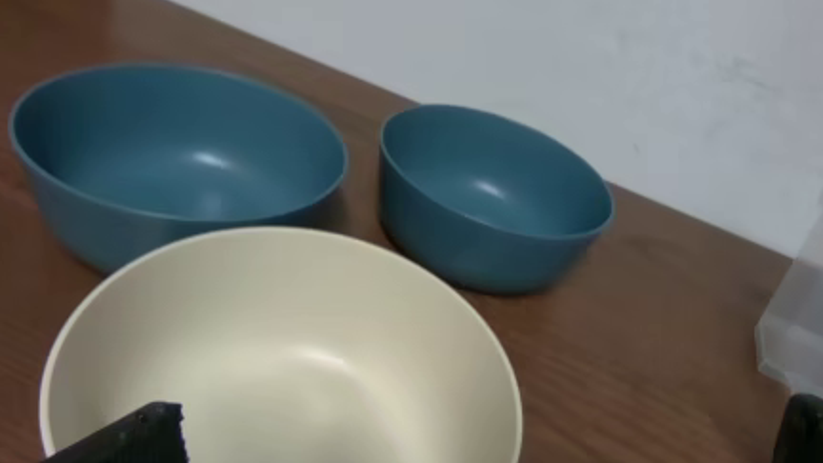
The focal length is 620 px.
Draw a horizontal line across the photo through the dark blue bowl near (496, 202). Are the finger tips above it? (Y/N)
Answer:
N.
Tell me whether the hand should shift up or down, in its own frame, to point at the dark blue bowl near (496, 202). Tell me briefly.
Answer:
Move down.
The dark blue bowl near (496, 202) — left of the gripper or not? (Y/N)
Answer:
N.
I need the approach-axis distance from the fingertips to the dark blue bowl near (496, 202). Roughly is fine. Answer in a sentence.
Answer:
Only counting the approach direction, the dark blue bowl near (496, 202) is forward of the fingertip plane by 38 centimeters.
